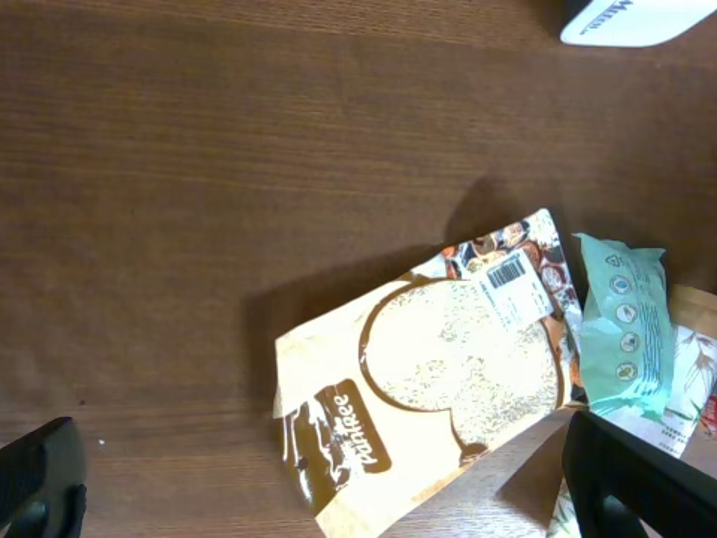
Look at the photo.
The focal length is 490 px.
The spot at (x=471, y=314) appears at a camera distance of 13.3 inches.
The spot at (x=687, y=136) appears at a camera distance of 15.1 inches.
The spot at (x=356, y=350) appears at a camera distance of 12.3 inches.
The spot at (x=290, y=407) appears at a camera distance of 11.8 inches.
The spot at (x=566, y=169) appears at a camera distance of 14.3 inches.
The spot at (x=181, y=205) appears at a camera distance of 12.0 inches.
